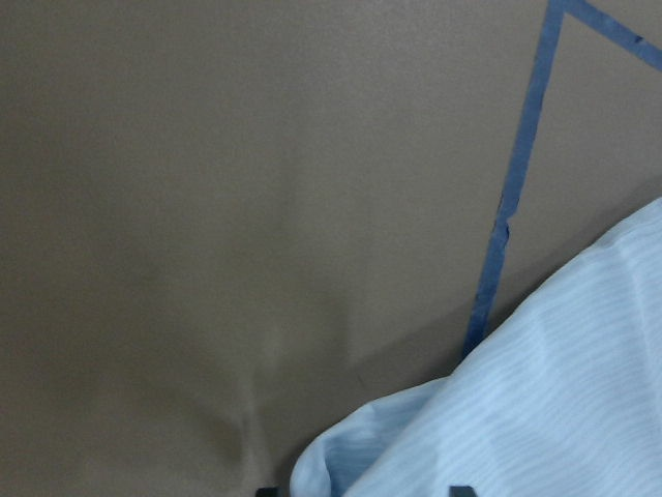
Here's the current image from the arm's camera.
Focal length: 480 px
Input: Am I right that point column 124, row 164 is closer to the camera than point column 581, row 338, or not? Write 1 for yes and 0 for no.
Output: 1
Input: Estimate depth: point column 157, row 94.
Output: 15.1 centimetres.
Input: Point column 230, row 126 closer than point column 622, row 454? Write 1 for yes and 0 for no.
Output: 1
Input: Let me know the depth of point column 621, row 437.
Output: 22.0 centimetres.
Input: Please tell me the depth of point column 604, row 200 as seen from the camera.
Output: 21.8 centimetres.
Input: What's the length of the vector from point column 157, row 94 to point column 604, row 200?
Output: 19.3 centimetres.
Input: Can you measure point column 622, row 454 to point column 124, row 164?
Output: 24.2 centimetres.
